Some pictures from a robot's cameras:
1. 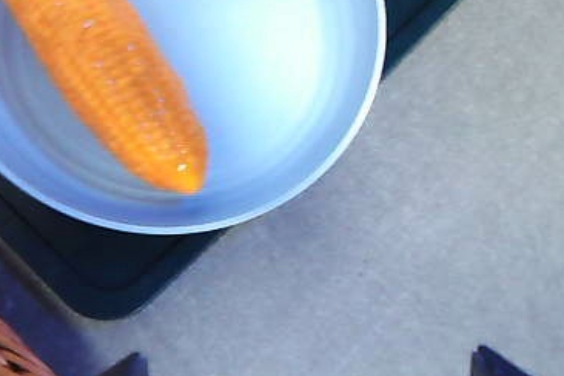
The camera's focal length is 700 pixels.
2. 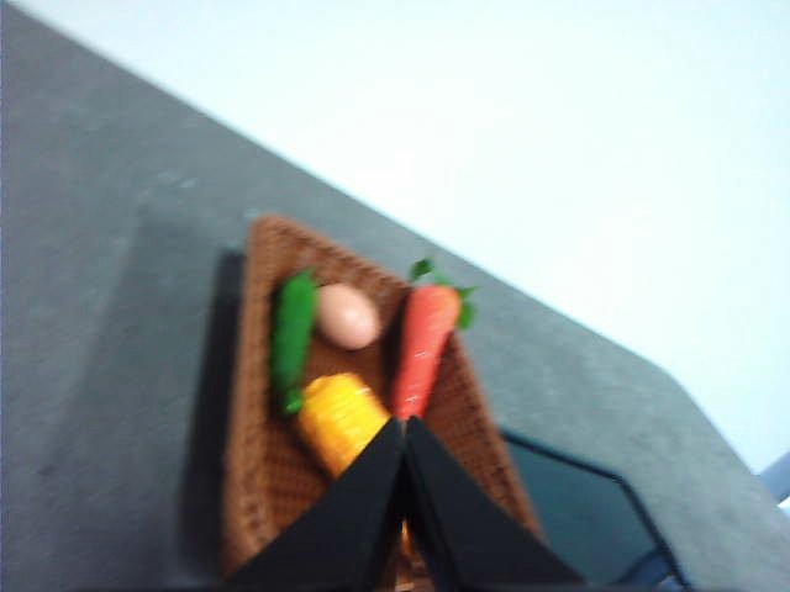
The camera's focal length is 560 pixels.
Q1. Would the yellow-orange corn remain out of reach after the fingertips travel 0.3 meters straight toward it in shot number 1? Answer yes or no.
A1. no

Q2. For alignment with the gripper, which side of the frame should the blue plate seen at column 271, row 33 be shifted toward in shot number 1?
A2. right

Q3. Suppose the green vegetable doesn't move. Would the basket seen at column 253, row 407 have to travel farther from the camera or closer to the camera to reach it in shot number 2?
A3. farther

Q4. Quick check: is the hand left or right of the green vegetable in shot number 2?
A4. right

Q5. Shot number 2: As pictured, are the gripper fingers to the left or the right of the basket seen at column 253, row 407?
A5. right

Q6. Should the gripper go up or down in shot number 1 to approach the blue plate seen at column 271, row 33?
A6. up

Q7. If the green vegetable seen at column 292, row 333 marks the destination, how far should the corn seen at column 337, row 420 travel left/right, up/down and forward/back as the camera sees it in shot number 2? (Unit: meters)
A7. 0.04 meters to the left, 0.05 meters up, 0.07 meters forward

